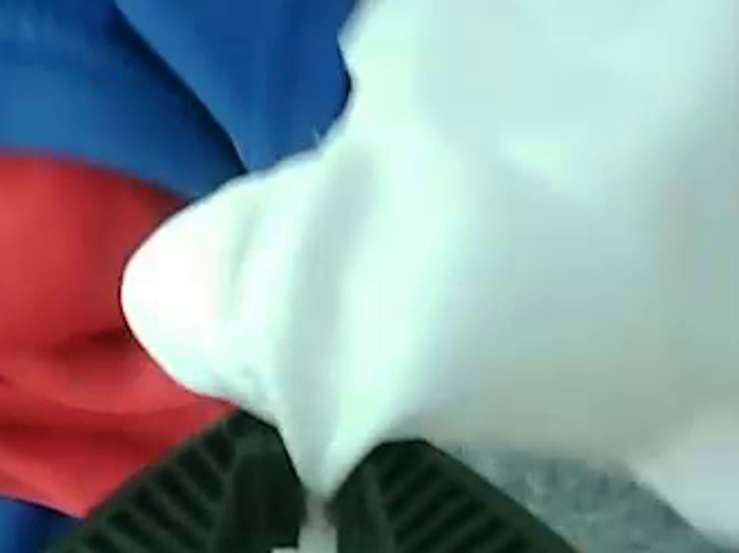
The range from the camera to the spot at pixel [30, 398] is 21cm.
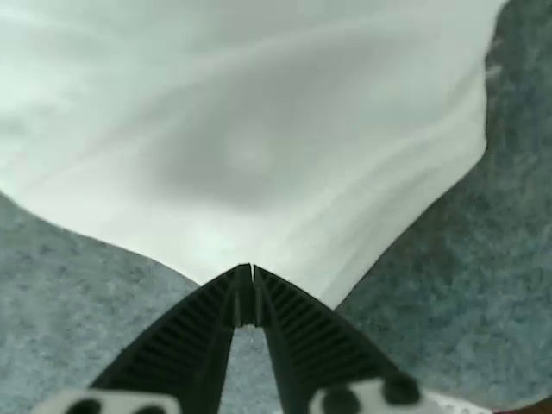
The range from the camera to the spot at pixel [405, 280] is 17cm.
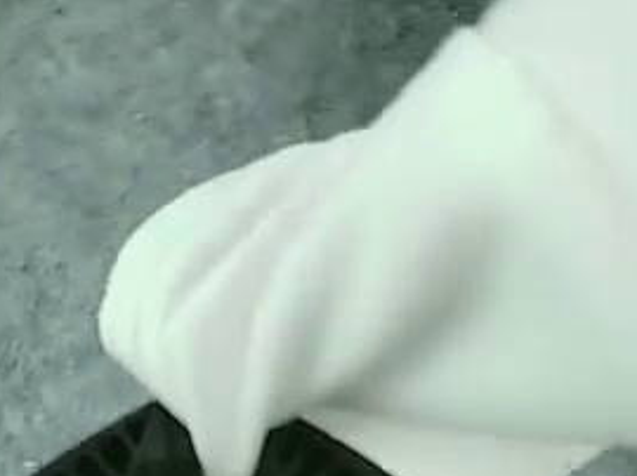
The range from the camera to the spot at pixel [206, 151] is 25cm.
